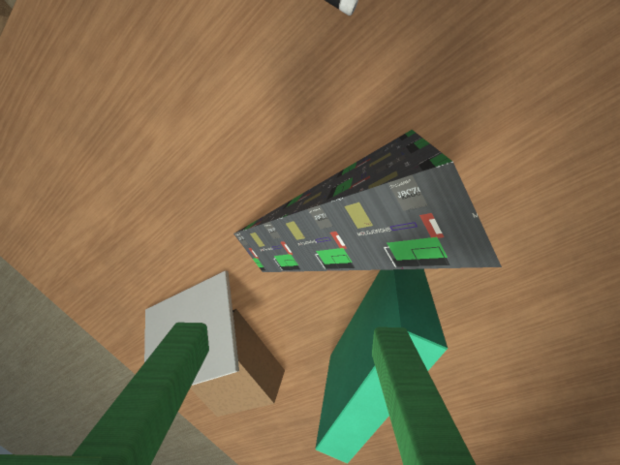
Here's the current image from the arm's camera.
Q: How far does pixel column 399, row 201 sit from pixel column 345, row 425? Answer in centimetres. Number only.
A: 17
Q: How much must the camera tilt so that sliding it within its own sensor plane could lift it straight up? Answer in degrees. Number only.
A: 63
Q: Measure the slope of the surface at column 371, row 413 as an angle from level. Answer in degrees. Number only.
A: 0
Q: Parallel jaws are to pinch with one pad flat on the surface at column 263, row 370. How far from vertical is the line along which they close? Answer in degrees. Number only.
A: 90
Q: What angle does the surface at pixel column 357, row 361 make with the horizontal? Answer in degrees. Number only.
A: 90
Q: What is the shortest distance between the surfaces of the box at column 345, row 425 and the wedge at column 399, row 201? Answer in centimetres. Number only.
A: 3
